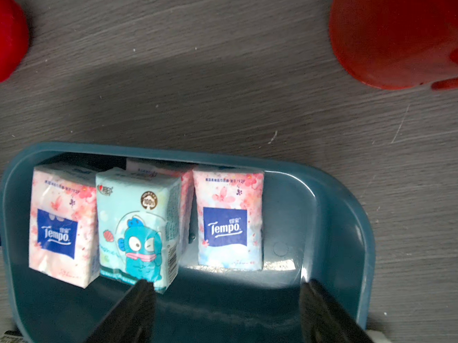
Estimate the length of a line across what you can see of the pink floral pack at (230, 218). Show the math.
Physical span: about 4.7 cm
Edges: (198, 218), (261, 219)
Span in the image = sqrt((261 - 198)^2 + (219 - 218)^2) = 63 px
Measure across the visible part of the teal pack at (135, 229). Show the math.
Physical span: about 5.1 cm
Edges: (98, 228), (178, 231)
Span in the image = sqrt((178 - 98)^2 + (231 - 228)^2) = 80 px
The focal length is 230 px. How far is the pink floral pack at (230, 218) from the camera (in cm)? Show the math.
Depth = focal length * physical span / span in the image = 230 * 4.7 / 63 = 17.2 cm
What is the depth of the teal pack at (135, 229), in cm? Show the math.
Depth = focal length * physical span / span in the image = 230 * 5.1 / 80 = 14.7 cm
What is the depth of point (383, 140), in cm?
17.4
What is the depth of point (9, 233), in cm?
16.4
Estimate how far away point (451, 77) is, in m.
0.11
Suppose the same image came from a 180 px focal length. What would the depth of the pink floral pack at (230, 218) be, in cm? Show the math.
Depth = focal length * physical span / span in the image = 180 * 4.7 / 63 = 13.4 cm
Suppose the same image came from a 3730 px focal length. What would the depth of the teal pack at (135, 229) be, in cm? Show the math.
Depth = focal length * physical span / span in the image = 3730 * 5.1 / 80 = 237.8 cm
